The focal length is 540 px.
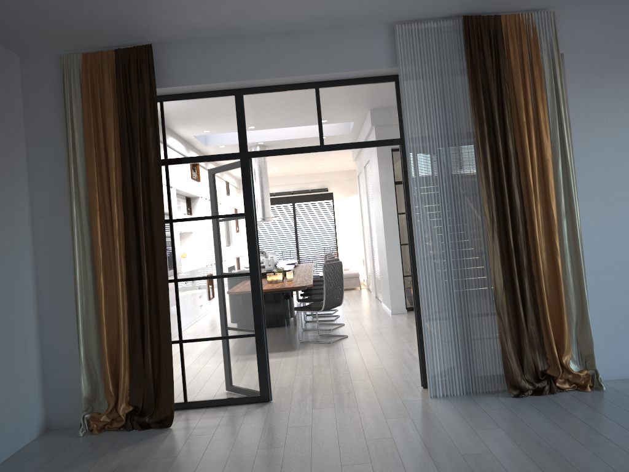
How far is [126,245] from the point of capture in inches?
173

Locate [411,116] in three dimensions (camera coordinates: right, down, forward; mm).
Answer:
(789, -859, 4443)

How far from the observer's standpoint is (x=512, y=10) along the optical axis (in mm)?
4474

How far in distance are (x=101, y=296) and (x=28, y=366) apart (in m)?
0.76

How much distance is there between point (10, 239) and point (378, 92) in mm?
3179

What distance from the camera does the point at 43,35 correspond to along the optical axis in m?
4.15

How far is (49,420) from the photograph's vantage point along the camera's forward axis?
443 cm

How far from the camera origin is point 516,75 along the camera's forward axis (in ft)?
14.4

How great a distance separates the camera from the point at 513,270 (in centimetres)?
428

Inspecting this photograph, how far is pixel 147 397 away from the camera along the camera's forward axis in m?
4.26

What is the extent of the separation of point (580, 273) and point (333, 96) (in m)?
2.49

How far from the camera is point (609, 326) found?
14.6ft

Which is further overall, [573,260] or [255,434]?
[573,260]

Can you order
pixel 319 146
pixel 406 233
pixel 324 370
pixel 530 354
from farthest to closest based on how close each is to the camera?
pixel 406 233 → pixel 324 370 → pixel 319 146 → pixel 530 354

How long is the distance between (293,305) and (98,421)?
449 cm

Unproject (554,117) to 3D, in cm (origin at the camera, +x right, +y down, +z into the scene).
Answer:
(195, -84, 441)

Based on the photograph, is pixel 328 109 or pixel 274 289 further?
pixel 274 289

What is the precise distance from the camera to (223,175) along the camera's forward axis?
15.4 feet

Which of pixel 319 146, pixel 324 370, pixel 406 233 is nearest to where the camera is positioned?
pixel 319 146

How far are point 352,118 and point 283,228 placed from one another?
42.7ft

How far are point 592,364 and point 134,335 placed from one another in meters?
3.64

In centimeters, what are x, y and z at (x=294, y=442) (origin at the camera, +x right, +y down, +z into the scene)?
(-13, 149, 367)
